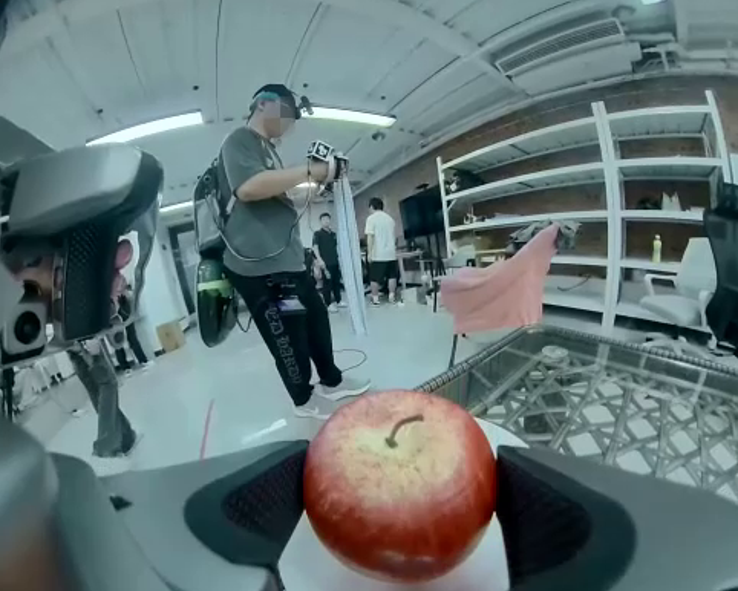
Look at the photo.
The surface at column 449, row 216 farther than the surface at column 487, row 280 by (feet)? Format: JSON
Answer: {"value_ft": 5.9}
Along the viewing direction, how far away is the surface at column 483, row 192 (feet)? Format: JSON
Answer: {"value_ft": 7.4}
How far does the surface at column 553, row 322 lie from the point of view of this shot (feet)? Format: JSON
Answer: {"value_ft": 5.2}
What distance separates the surface at column 519, row 130 from the camera (feet)? Format: JSON
Answer: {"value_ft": 7.0}
the depth at the surface at column 529, row 153 (feet)? Format: JSON
Answer: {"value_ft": 6.7}
How far away does the surface at column 368, row 181 sit from the point where this was shot (feet)? Format: JSON
Answer: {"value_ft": 16.8}
How distant is the surface at column 487, row 280 from the surface at column 553, row 322 (feet)? Format: JSON
Answer: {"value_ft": 3.9}
